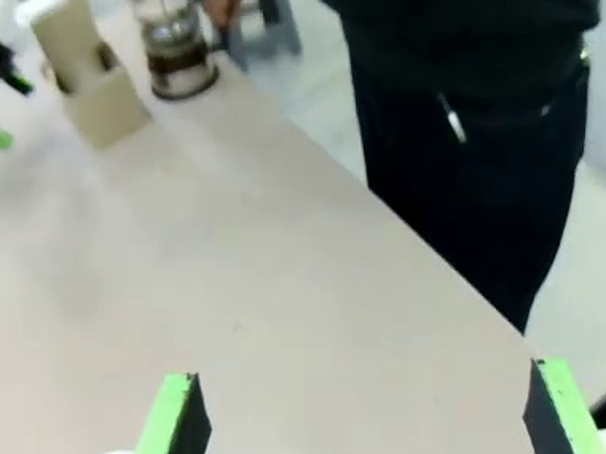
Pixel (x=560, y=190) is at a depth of 24.7 in.
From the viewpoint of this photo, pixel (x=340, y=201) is 24.0 in away.
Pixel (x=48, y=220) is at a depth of 26.0 in.
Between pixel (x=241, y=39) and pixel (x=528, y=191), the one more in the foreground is pixel (x=528, y=191).
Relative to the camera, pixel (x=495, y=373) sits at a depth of 18.0 in.
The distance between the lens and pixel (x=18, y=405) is 19.6 in.
